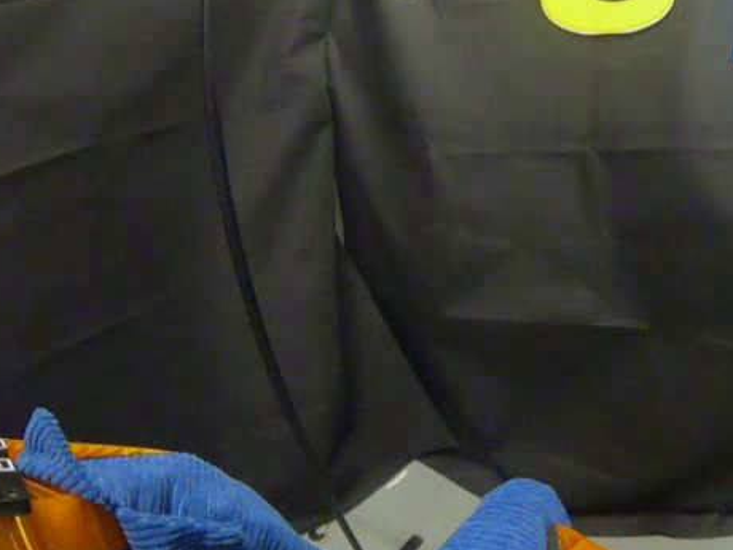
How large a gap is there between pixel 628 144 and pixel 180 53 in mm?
882

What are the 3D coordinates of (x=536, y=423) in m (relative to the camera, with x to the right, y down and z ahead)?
(0.348, 0.361, 0.996)

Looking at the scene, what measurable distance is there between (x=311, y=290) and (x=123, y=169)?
517 millimetres

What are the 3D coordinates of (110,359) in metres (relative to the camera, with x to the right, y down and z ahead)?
(-0.521, 0.170, 0.906)

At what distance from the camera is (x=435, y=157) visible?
101.6 cm

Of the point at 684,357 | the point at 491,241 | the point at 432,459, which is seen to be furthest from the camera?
the point at 432,459

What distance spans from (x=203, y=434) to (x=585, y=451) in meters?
0.829

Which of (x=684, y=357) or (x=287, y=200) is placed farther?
(x=287, y=200)

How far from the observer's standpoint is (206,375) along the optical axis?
102.0cm

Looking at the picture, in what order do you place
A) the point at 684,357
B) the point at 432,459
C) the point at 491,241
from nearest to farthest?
the point at 684,357, the point at 491,241, the point at 432,459

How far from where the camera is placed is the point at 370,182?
44.30 inches

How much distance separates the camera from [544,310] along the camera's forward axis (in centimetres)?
93.8

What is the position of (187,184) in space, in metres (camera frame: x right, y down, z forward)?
(-0.363, -0.197, 0.950)

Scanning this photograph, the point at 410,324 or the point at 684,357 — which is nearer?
the point at 684,357

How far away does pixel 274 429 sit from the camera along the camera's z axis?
1115 millimetres

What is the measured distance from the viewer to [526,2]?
32.22 inches

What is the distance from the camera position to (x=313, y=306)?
1.155 m

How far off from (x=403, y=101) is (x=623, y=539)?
3.834 feet

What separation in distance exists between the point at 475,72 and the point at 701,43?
437 millimetres

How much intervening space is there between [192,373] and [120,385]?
0.161m

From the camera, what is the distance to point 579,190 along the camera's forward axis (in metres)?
0.848

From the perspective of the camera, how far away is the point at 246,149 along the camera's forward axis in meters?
1.011
